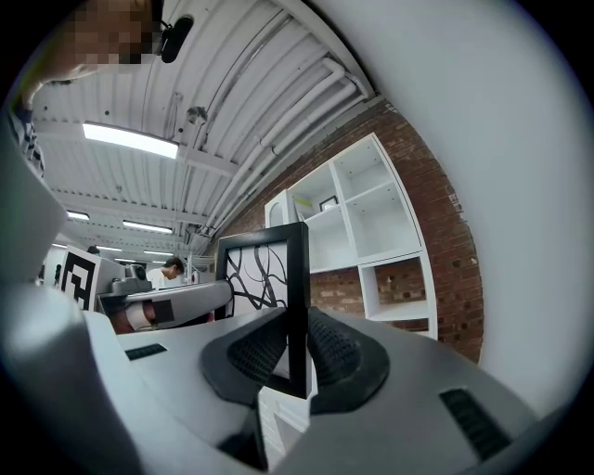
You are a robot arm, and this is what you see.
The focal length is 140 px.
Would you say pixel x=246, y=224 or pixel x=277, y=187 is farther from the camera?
Pixel x=246, y=224
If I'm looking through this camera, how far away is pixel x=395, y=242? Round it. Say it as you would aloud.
Two feet
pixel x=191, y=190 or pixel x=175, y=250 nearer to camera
Pixel x=191, y=190
